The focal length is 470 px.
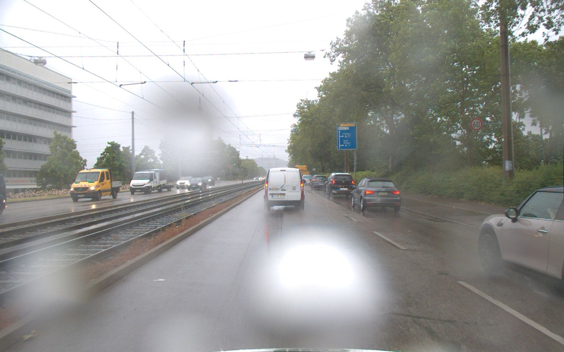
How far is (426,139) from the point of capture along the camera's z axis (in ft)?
99.7

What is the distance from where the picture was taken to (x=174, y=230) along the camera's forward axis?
13.7 metres

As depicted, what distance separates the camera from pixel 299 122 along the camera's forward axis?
73811mm

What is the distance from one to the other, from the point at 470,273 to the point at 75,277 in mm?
6809

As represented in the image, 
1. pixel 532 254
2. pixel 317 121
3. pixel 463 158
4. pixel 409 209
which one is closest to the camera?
pixel 532 254

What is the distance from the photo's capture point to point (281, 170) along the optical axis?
63.8 feet

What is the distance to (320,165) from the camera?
63.8 meters

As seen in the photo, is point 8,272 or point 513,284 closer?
point 513,284

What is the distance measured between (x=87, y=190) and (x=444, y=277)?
32.7 metres

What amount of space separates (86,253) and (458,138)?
28.3 m

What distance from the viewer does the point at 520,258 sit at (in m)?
6.94

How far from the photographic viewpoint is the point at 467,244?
10.8 meters

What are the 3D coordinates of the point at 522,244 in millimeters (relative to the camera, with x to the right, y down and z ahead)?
(3399, 981, 6848)

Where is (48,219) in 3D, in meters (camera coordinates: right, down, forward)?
(-9.64, 1.79, 19.16)

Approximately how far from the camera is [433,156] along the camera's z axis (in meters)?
35.9

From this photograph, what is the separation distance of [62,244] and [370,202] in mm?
11842

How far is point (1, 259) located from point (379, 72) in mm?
30714

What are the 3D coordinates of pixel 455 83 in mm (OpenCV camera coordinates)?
(9847, -4987, 27707)

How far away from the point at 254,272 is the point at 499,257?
3.88m

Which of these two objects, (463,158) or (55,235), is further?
(463,158)

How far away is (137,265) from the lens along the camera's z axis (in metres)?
7.69

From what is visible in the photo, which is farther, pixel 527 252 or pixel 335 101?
pixel 335 101

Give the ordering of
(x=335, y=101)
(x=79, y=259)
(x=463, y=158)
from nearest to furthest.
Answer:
(x=79, y=259)
(x=463, y=158)
(x=335, y=101)
